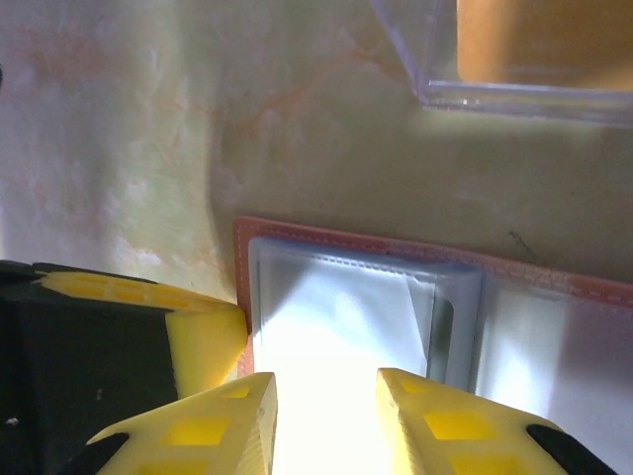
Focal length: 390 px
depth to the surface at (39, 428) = 9.1 cm.
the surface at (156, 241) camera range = 16.7 cm.
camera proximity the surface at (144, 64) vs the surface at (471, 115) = The surface at (471, 115).
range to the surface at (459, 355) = 9.2 cm.
